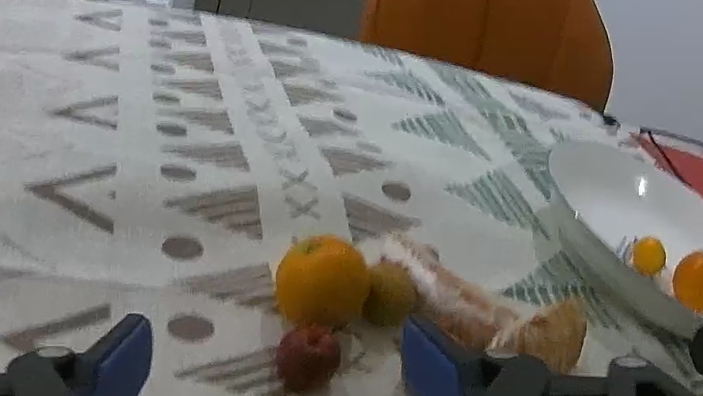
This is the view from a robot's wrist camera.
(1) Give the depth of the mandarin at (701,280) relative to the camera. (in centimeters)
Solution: 29.7 centimeters
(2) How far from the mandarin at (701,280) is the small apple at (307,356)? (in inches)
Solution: 10.6 inches
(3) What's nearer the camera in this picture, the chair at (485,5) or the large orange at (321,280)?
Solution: The large orange
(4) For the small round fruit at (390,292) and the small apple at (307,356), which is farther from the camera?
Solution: The small round fruit
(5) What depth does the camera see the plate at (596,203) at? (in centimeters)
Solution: 38.9 centimeters
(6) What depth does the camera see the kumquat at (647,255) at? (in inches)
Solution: 12.8 inches
